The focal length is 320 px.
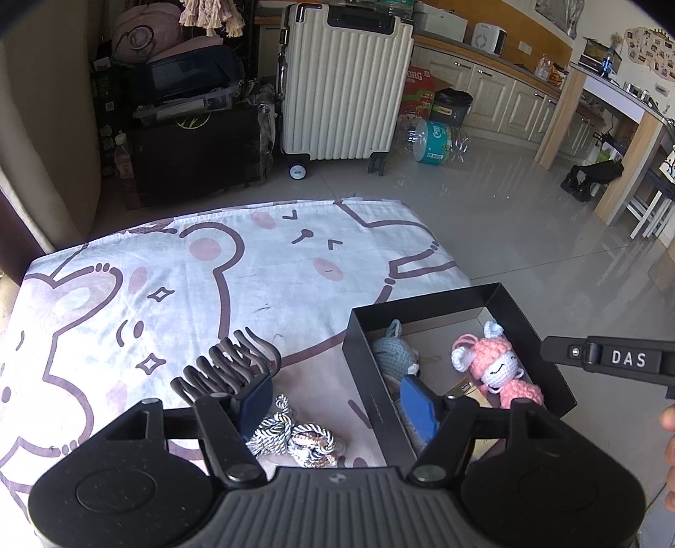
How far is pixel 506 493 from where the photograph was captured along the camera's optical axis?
47 millimetres

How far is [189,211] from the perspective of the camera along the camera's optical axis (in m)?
0.729

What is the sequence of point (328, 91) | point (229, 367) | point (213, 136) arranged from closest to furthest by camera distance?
point (229, 367) → point (213, 136) → point (328, 91)

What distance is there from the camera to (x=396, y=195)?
0.900 metres

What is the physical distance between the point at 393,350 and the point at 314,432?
0.337 ft

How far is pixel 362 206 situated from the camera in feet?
1.678

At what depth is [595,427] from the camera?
1.608 feet

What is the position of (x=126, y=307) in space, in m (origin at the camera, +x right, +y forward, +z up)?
(-0.266, 0.336, 0.002)

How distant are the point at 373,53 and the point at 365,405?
85.7 centimetres

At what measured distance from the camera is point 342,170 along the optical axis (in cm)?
95.1

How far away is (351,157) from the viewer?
902 mm

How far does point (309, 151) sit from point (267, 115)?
185mm

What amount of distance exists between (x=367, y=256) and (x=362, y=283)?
0.057 m

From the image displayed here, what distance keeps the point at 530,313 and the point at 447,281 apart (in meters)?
0.399

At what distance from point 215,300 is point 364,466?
0.250 meters

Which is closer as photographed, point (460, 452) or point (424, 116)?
point (460, 452)

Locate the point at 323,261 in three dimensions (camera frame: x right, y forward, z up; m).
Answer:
(-0.018, 0.426, 0.064)

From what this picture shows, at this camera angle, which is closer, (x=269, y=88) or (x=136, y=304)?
(x=136, y=304)

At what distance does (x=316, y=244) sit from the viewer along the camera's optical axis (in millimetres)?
447

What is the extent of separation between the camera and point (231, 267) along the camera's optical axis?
400mm

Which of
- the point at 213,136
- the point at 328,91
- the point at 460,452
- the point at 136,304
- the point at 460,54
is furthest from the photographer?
the point at 460,54

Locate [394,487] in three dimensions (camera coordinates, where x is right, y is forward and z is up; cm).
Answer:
(1.2, 5.5, -3.6)

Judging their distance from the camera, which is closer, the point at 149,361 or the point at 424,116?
the point at 149,361
